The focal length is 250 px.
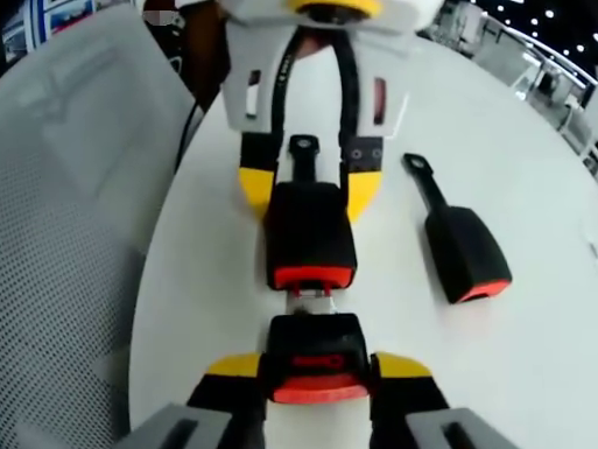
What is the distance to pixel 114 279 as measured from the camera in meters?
0.15

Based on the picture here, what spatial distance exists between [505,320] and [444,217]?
0.10 m

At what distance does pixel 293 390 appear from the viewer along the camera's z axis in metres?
0.09

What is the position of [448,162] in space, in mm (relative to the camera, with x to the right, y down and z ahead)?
(164, -72, 232)

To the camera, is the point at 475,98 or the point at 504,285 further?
the point at 475,98

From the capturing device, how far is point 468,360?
0.376ft

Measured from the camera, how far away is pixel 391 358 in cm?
8.9

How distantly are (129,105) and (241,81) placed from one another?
5.93 inches

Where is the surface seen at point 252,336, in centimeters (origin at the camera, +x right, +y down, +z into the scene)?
(-2.7, 6.3, 12.7)

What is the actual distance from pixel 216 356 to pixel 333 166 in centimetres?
17.4

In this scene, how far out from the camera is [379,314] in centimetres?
13.6

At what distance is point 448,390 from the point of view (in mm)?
105

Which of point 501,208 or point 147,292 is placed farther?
point 501,208

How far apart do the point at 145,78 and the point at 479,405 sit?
398mm

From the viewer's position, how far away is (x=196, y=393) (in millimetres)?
64

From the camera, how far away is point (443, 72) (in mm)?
501

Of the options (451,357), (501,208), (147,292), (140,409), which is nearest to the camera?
(140,409)

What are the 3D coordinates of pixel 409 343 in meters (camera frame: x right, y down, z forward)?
(0.067, 0.071, 0.125)

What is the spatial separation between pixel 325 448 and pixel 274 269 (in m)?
0.10

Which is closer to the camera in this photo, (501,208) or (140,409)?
(140,409)

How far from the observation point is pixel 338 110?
277 mm

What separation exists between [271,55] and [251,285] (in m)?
0.13

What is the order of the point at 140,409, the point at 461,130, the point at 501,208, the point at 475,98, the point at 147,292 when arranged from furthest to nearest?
the point at 475,98 > the point at 461,130 > the point at 501,208 > the point at 147,292 > the point at 140,409
